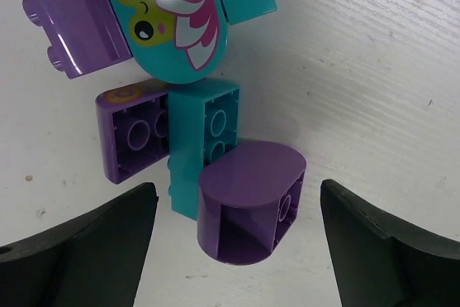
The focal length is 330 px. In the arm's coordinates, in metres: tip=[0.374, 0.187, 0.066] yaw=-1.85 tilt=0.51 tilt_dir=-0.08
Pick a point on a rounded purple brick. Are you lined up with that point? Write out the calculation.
Rounded purple brick: pixel (249, 200)
Where the gripper would land: (237, 187)
Gap right in the image ≈ 0.007 m
Gap up in the image ≈ 0.005 m (as if seen from straight overhead; perspective puts the point's pixel below the landing spot)
Image right, in the arm's axes = (cos(yaw), sin(yaw)) = (cos(-1.85), sin(-1.85)) = (-0.276, -0.961)
Image up, in the arm's axes = (-sin(yaw), cos(yaw)) = (0.961, -0.276)
Move = gap right × image right + gap up × image up = 0.007 × (-0.276, -0.961) + 0.005 × (0.961, -0.276) = (0.003, -0.008) m
Target = tip + move = (0.374, 0.187) + (0.003, -0.008) = (0.377, 0.179) m
Distance to move = √(0.003² + (-0.008)²) = 0.009 m
Lined up (within 0.02 m)? 0.009 < 0.02, so yes
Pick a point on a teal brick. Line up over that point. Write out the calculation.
Teal brick: pixel (201, 139)
Where the gripper would land: (237, 187)
Gap right in the image ≈ -0.016 m
Gap up in the image ≈ 0.023 m
Image right, in the arm's axes = (cos(yaw), sin(yaw)) = (cos(-1.85), sin(-1.85)) = (-0.276, -0.961)
Image up, in the arm's axes = (-sin(yaw), cos(yaw)) = (0.961, -0.276)
Move = gap right × image right + gap up × image up = -0.016 × (-0.276, -0.961) + 0.023 × (0.961, -0.276) = (0.027, 0.009) m
Target = tip + move = (0.374, 0.187) + (0.027, 0.009) = (0.401, 0.196) m
Distance to move = √(0.027² + 0.009²) = 0.028 m
Lined up before moving (within 0.02 m)? 0.028 ≥ 0.02, so no
